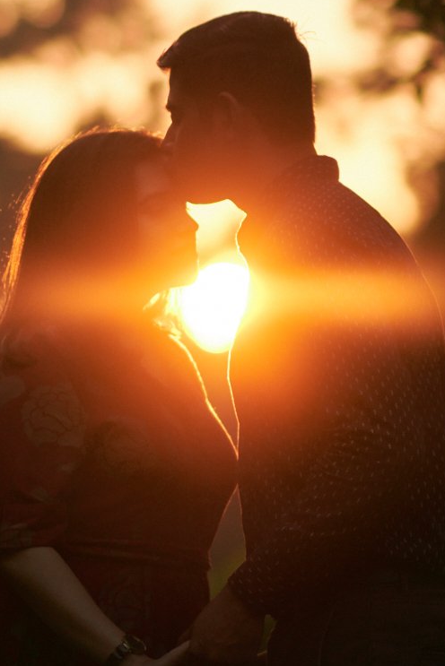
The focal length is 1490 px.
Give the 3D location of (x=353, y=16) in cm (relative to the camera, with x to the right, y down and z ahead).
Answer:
(65, -158, 739)

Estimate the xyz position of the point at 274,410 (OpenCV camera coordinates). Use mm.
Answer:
(109, 163, 3179)

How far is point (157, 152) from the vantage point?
3.90 metres

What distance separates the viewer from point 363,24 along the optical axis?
274 inches

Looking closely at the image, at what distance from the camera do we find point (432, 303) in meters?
3.25

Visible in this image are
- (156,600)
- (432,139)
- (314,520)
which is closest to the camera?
(314,520)

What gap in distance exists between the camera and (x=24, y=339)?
12.0ft

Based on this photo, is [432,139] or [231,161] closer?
[231,161]

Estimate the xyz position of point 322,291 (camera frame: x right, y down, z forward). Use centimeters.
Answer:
(21, -9, 313)

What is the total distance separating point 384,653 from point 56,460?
898mm

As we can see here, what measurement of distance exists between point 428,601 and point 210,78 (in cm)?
125

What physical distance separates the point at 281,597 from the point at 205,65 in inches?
47.2

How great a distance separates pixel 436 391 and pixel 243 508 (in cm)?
49

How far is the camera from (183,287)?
13.4ft

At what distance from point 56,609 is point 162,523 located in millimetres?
390

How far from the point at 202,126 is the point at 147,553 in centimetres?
104

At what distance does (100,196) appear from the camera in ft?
12.6

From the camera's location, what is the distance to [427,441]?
3.12 metres

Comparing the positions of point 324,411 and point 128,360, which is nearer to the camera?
point 324,411

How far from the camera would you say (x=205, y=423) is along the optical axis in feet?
12.6

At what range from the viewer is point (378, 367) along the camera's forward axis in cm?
307

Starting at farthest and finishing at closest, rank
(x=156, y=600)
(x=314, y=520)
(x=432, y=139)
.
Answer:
(x=432, y=139) > (x=156, y=600) > (x=314, y=520)

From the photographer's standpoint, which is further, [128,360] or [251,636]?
[128,360]
